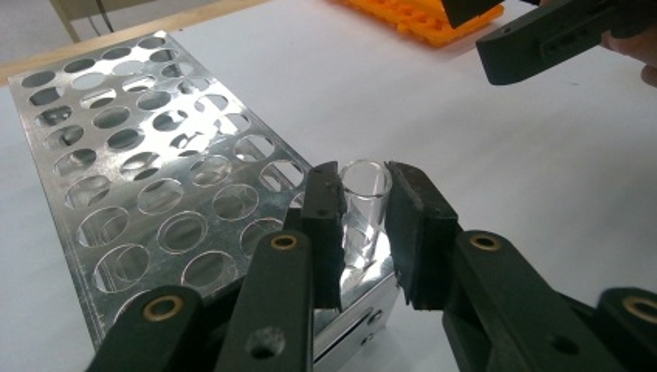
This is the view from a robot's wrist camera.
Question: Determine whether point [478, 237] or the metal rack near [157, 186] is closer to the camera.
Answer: Point [478, 237].

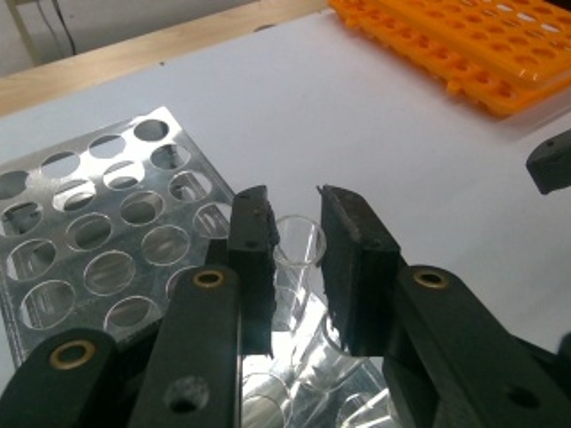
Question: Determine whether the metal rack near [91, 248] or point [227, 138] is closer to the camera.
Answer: The metal rack near [91, 248].

